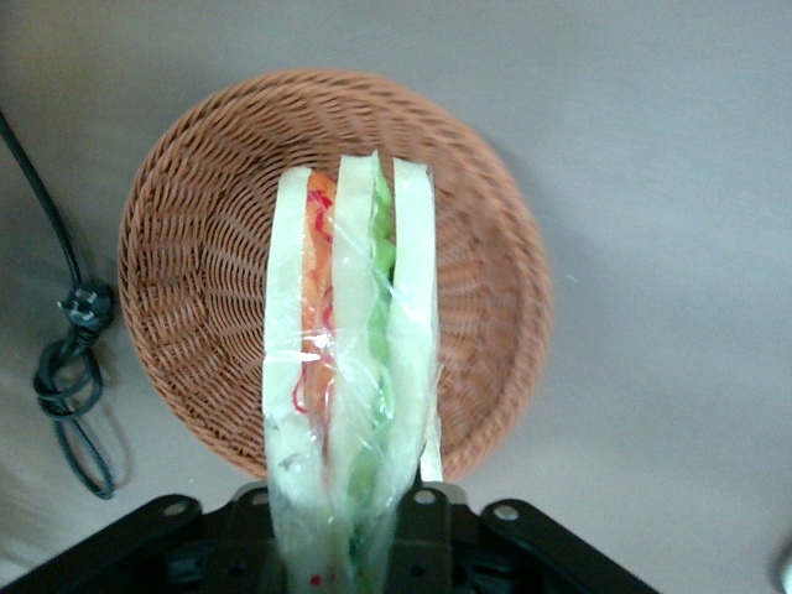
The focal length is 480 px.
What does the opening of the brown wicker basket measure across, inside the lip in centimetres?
26 cm

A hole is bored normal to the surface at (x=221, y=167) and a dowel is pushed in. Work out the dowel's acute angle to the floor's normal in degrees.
60°

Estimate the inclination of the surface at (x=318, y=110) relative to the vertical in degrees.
31°

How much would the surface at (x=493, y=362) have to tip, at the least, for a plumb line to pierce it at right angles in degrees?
65°

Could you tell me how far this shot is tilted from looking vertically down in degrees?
20°

